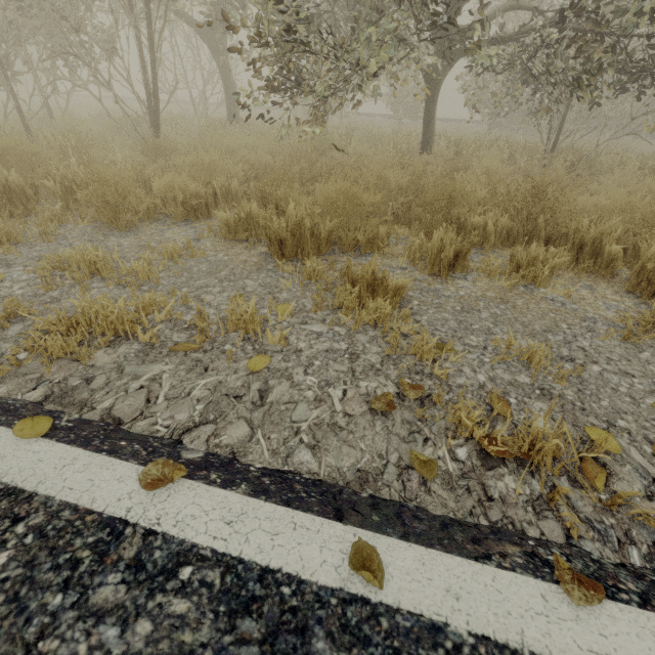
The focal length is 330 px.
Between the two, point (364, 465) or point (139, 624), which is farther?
point (364, 465)

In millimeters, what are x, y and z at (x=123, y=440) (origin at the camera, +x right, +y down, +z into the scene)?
(-758, 420, 1216)

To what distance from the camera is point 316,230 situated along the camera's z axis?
2885 millimetres

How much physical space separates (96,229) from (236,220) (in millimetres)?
1433

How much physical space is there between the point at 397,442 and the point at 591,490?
2.23ft

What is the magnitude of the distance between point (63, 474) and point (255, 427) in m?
0.63

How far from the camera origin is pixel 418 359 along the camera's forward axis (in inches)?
72.9

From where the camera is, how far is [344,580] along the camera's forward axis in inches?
33.0

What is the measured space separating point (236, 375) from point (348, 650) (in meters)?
1.16

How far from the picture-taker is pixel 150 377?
1.60 metres

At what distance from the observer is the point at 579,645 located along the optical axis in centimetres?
76

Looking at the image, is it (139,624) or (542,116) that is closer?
(139,624)

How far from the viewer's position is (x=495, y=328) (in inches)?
85.3

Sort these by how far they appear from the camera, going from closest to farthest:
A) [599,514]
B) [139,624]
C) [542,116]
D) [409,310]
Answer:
1. [139,624]
2. [599,514]
3. [409,310]
4. [542,116]

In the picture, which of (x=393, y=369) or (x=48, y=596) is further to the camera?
(x=393, y=369)

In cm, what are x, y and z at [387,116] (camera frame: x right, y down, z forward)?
(394, -1391, 2156)

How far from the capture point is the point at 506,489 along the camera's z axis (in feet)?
3.92

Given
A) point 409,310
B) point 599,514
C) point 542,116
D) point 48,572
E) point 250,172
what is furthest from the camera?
point 542,116

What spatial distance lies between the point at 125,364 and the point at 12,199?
3.29 m

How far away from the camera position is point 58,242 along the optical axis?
297cm

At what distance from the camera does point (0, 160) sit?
12.4 ft

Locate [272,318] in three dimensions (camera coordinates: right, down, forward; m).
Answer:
(-0.35, -0.06, 2.12)

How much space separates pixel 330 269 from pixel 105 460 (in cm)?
206
